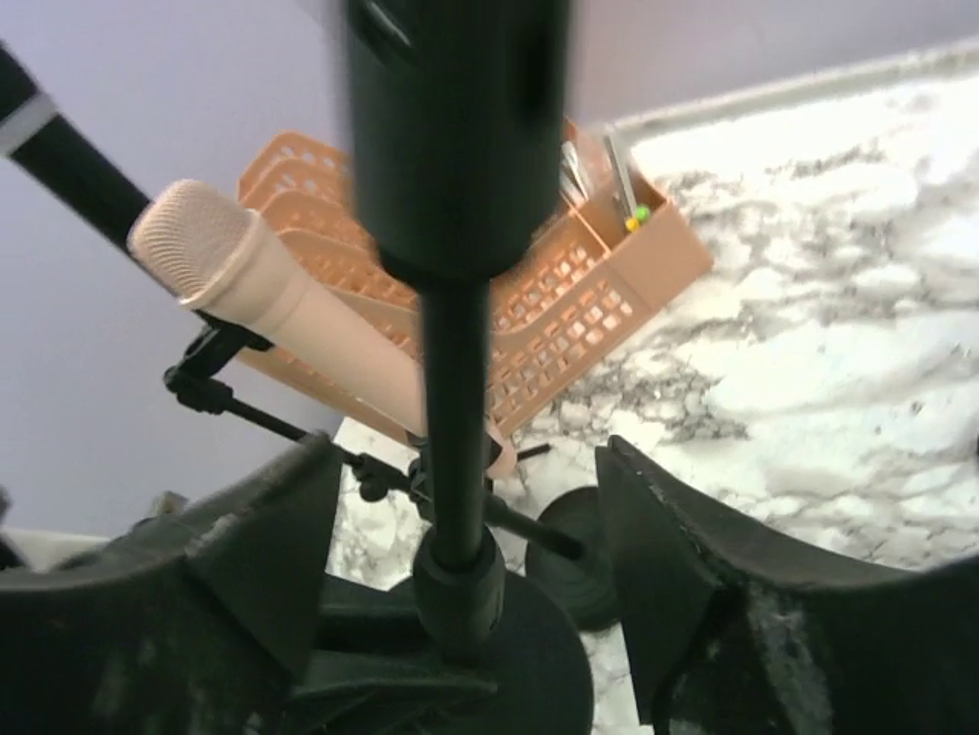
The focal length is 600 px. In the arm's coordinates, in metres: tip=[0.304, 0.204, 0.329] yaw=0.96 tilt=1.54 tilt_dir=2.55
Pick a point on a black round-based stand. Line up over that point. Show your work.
Black round-based stand: pixel (578, 582)
Going straight down, the gripper lands at: (835, 666)
Offset right in the image ≈ -0.155 m
Offset up in the image ≈ 0.078 m
Image right, in the arm's axes = (cos(yaw), sin(yaw)) = (cos(0.96), sin(0.96)) = (0.574, 0.819)
Image up, in the arm's axes = (-sin(yaw), cos(yaw)) = (-0.819, 0.574)
Move = offset right × image right + offset up × image up = -0.155 × (0.574, 0.819) + 0.078 × (-0.819, 0.574) = (-0.153, -0.082) m
Target = tip + move = (0.304, 0.204) + (-0.153, -0.082) = (0.151, 0.122) m
Distance to move = √((-0.153)² + (-0.082)²) = 0.174 m
Lined up before the move (within 0.02 m)? 0.174 ≥ 0.02, so no
